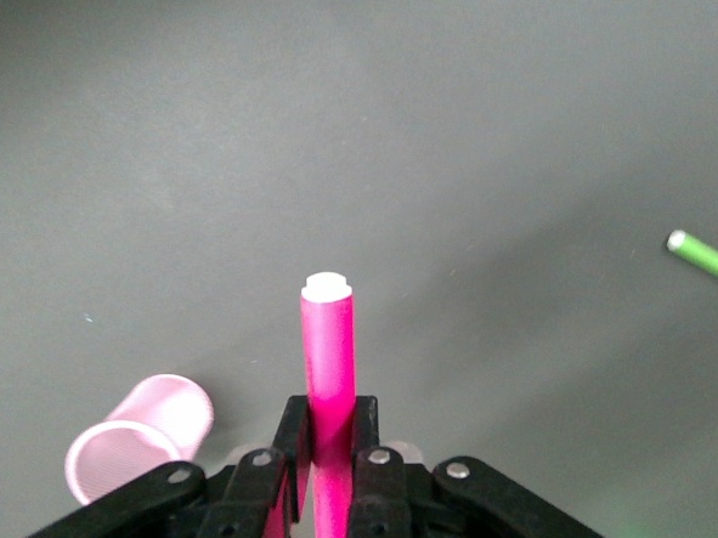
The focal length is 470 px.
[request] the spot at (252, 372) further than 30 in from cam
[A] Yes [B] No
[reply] B
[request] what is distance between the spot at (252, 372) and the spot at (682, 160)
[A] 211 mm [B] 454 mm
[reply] B
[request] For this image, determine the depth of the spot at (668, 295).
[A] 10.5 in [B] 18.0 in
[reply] B
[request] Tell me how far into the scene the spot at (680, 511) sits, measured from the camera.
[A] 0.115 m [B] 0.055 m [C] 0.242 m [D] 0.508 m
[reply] D
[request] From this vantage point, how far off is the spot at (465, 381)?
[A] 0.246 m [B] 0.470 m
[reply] B
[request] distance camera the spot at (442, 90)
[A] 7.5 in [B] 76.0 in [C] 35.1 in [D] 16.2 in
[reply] D
